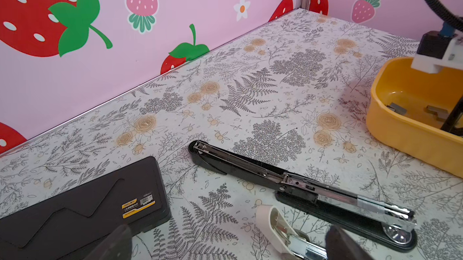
Is a left pan the correct fix for the long black stapler being off-centre? no
If this photo were mirrored horizontally, on which side of the long black stapler would the gripper appear, right or left? right
